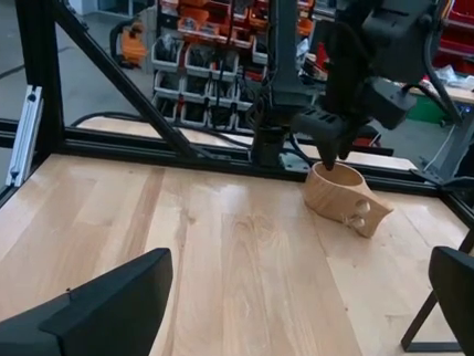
From the wrist camera view, how far is the wooden mug at pixel x=338, y=197 from the fingertips (centimeters)? Number only.
44.3
